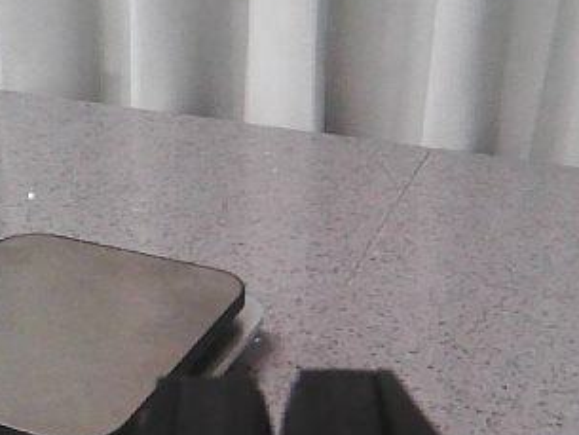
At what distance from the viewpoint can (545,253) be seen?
569 mm

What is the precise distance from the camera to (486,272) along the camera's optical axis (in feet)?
1.780

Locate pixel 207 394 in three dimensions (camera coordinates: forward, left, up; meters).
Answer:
(0.102, 0.009, -0.019)

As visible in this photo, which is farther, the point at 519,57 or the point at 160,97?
the point at 160,97

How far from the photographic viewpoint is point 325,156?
0.701m

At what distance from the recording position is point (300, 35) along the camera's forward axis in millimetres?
747

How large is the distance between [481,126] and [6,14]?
431 millimetres

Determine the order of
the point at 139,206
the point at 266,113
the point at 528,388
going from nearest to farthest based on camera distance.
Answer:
the point at 528,388
the point at 139,206
the point at 266,113

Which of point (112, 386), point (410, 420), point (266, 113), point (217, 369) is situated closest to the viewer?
point (410, 420)

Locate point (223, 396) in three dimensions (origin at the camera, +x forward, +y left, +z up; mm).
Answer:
(101, 7, -19)

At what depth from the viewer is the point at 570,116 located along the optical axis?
28.30 inches

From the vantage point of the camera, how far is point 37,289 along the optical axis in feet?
1.388

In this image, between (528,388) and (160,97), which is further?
(160,97)

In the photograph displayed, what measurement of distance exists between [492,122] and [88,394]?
0.472 m

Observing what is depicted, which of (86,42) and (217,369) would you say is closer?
(217,369)

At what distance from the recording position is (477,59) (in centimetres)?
71.6

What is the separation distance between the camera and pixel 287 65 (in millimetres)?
762

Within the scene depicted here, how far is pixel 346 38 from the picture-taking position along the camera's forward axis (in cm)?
75.6

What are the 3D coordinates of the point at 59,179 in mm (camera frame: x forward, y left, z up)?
(640, 159, 26)

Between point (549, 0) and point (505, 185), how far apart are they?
0.469 feet

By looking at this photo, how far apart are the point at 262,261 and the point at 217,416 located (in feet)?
1.461

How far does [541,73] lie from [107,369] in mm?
464

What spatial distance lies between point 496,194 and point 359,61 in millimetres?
179
